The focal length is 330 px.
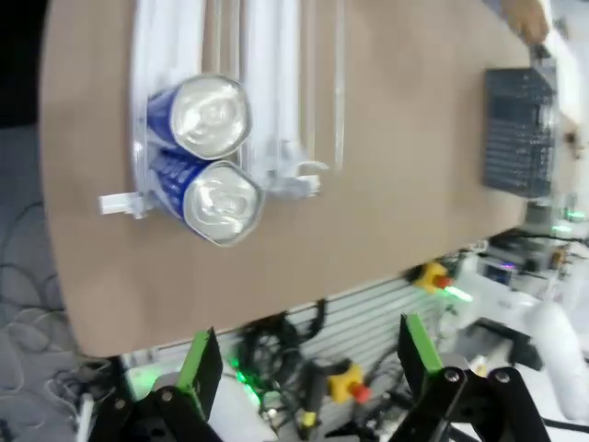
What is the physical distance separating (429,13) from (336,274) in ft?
1.568

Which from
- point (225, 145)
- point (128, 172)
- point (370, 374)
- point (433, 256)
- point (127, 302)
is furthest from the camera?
point (370, 374)

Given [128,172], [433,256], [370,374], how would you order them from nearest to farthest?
[128,172]
[433,256]
[370,374]

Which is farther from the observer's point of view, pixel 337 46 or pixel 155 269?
pixel 337 46

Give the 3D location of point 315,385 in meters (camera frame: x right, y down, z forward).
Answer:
(0.030, 0.316, 0.667)

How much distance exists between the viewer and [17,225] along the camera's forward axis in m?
0.853

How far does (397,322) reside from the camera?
34.31 inches

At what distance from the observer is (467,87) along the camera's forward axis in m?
0.568

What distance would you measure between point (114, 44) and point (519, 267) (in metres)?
3.037

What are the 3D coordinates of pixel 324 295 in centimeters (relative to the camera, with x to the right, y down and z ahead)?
(3.3, 8.2, 47.3)

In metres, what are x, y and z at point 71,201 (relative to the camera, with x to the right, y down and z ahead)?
(-0.210, -0.034, 0.253)

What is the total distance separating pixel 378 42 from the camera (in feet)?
1.354

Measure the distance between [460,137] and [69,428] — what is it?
180.6 centimetres

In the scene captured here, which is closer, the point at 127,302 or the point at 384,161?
the point at 127,302

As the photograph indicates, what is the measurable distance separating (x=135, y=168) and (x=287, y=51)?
208mm

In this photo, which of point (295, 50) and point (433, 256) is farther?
point (433, 256)

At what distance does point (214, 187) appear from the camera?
19.2 cm

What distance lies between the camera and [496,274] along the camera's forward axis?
8.694ft

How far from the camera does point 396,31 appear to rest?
0.426 meters

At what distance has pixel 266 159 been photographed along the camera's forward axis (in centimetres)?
35.4

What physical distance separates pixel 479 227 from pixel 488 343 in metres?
3.876

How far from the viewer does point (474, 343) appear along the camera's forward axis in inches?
136.49

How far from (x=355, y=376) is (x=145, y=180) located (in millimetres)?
645
